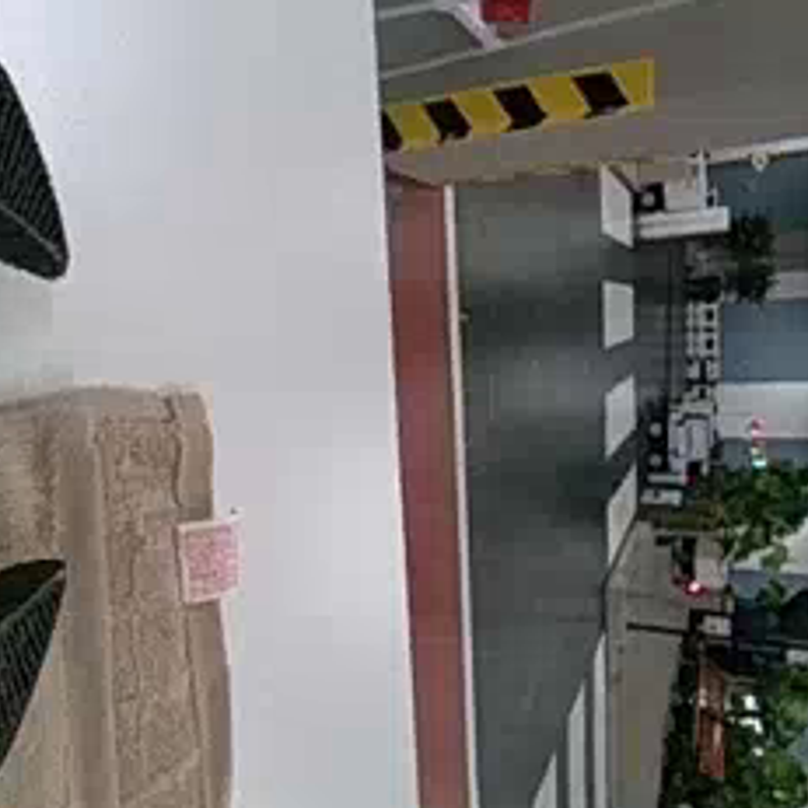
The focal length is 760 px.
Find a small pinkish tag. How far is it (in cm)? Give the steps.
Location: (204, 536)
Opposite edges: (207, 521), (213, 598)
Size in pixels = sqrt((213 - 207)^2 + (598 - 521)^2) = 77 px
Physical size: about 2.6 cm
Distance = focal length * physical size / size in pixels = 760 * 2.6 / 77 = 25.7 cm
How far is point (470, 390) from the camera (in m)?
3.202
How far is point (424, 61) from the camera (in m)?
1.880
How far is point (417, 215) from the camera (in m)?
2.629
